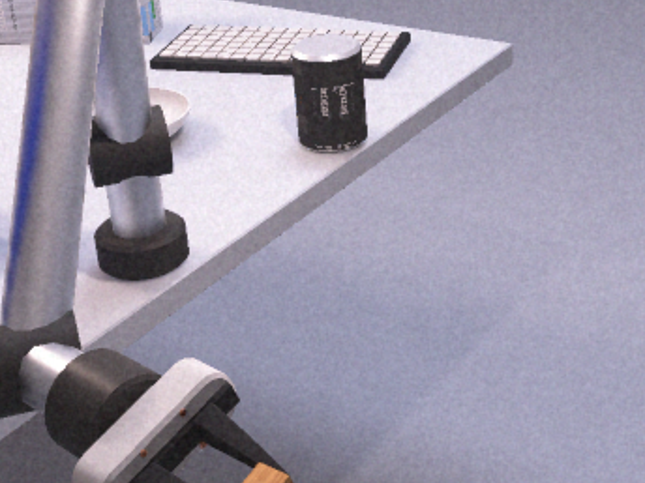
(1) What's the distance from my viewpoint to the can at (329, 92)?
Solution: about 141.3 centimetres
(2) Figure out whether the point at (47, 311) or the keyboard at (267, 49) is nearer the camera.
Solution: the point at (47, 311)
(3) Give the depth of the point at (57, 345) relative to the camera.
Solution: about 93.6 centimetres
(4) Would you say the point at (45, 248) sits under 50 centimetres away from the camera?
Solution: nope
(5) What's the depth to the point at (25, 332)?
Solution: about 94.4 centimetres
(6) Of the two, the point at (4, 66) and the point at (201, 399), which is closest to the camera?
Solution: the point at (201, 399)
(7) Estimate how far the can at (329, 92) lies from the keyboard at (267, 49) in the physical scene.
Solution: about 30.7 centimetres
